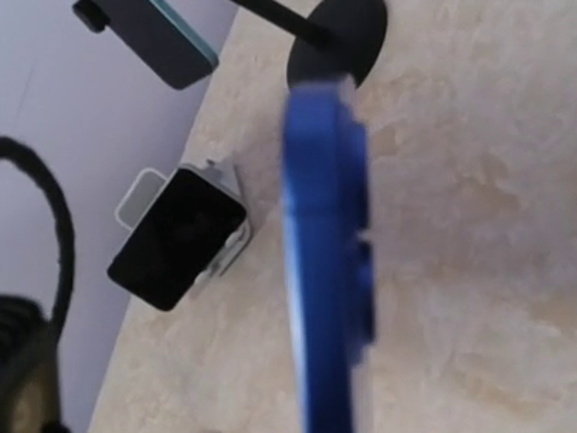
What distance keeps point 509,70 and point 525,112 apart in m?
0.038

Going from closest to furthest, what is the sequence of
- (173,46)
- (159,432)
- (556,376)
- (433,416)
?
(556,376)
(433,416)
(173,46)
(159,432)

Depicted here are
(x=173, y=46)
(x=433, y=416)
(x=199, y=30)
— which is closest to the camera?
(x=433, y=416)

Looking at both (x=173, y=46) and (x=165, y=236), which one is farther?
(x=165, y=236)

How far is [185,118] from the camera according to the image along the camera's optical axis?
33.29 inches

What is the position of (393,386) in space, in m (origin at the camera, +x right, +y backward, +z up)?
(0.064, -0.437, -0.105)

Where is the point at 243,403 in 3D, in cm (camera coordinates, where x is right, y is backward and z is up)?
(-3.6, -55.9, -14.7)

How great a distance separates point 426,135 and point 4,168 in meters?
0.473

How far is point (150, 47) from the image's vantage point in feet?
1.643

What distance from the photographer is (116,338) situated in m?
0.843

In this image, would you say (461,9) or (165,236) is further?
(165,236)

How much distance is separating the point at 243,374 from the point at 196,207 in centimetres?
14.1

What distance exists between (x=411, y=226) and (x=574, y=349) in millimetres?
153

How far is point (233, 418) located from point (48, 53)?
17.20 inches

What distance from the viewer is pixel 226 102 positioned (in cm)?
75.2

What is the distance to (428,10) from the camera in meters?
0.528

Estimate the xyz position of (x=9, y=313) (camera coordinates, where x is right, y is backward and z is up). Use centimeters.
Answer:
(-5.7, -14.4, -2.0)

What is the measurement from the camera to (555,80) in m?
0.408

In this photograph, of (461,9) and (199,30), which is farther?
(199,30)

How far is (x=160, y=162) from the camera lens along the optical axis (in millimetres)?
839

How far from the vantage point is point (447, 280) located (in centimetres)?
43.0

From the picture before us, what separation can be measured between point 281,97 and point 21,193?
309 millimetres

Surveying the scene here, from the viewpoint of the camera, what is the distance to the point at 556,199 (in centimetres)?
38.3
